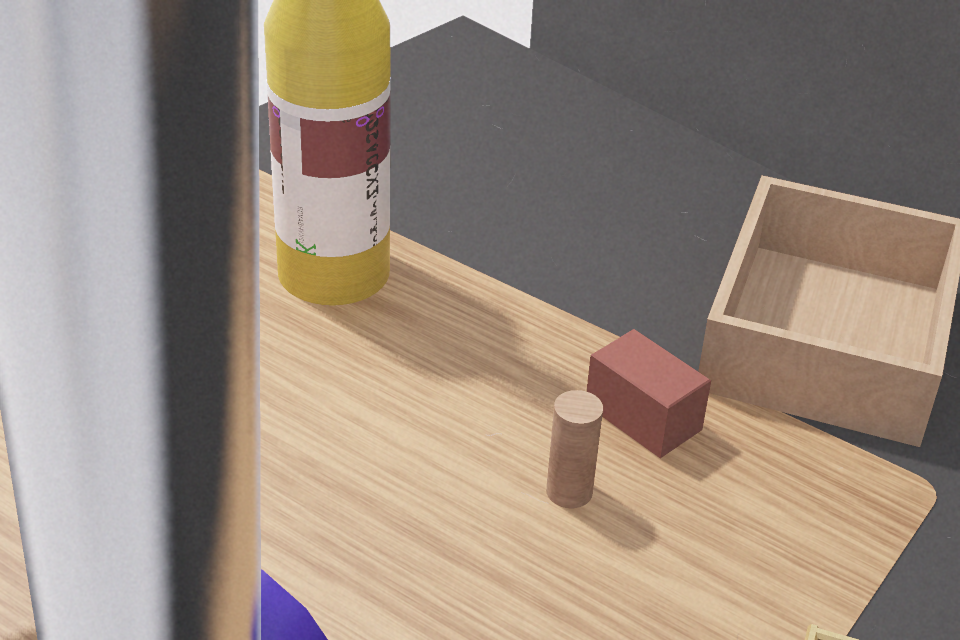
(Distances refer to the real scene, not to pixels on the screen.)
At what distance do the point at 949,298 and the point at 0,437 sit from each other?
0.581 metres

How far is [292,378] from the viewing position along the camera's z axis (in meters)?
0.935

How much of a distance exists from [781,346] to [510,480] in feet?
0.597

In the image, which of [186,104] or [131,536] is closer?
[186,104]

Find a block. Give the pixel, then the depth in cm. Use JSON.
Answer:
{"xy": [648, 392], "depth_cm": 87.5}

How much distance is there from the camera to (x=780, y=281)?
1028 mm

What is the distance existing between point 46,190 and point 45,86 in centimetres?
3.1

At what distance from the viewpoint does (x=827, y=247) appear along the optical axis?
1.038 metres

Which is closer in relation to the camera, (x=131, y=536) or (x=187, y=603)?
(x=131, y=536)

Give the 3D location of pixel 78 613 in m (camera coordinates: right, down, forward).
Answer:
(-0.132, 0.096, 0.494)

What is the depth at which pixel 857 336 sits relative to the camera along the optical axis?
38.77 inches

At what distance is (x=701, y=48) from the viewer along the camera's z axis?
50.39 inches

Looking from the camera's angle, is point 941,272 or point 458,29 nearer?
point 941,272

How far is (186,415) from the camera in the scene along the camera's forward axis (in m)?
0.440

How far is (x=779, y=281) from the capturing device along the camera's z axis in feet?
3.372

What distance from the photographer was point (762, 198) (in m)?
1.009

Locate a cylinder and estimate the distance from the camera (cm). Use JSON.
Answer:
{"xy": [574, 448], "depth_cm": 82.9}

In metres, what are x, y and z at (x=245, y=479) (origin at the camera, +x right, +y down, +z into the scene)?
(-0.075, 0.051, 0.484)

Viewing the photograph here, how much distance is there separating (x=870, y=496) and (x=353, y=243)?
35.6cm
